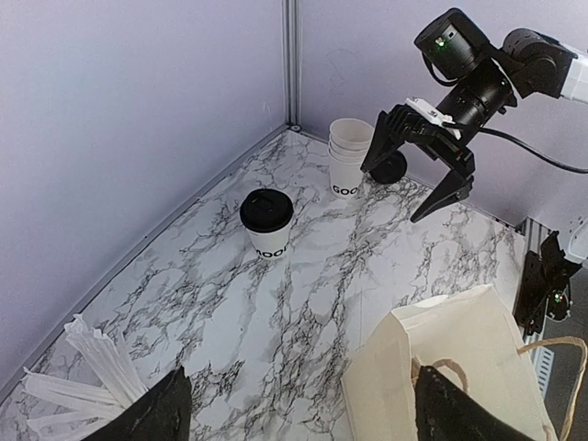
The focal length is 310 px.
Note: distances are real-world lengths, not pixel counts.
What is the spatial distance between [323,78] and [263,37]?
0.200 metres

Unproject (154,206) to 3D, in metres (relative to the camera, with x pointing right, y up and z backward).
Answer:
(-0.315, 0.044, -0.624)

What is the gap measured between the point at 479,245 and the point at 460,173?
0.394 metres

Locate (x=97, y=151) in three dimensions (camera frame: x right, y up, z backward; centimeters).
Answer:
(-35.0, 13.1, -45.0)

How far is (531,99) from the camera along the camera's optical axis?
0.483 metres

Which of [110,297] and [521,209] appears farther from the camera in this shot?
[521,209]

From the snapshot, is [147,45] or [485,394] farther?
[147,45]

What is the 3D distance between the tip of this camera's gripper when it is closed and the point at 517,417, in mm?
253

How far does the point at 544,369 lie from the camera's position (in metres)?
0.415

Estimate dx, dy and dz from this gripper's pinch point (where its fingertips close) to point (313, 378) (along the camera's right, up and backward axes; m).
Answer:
(0.021, -0.182, -0.351)

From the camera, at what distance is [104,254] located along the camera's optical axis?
0.550 meters

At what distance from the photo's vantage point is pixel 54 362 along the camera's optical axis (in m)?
0.428

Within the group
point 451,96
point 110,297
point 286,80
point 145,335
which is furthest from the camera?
point 286,80

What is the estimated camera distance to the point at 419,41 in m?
0.279

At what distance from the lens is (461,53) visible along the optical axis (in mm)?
265

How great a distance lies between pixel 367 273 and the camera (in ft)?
1.844

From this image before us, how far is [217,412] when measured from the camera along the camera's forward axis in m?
0.406

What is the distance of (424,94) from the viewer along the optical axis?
63.3cm

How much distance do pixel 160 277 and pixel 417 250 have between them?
512 millimetres

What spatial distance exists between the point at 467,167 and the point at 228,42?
21.55 inches

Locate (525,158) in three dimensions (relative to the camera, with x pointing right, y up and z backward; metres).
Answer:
(0.520, 0.157, -0.571)

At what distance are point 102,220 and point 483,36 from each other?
0.664 meters

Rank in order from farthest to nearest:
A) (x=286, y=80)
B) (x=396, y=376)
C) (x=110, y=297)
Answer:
1. (x=286, y=80)
2. (x=110, y=297)
3. (x=396, y=376)

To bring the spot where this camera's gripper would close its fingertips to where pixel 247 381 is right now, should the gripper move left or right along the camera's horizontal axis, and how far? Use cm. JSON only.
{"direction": "left", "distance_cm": 8.2}

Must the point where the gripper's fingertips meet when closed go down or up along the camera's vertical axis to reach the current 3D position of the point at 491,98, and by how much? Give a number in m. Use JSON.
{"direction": "up", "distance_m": 0.197}

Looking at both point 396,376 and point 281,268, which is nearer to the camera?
point 396,376

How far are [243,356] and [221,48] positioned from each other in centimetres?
60.0
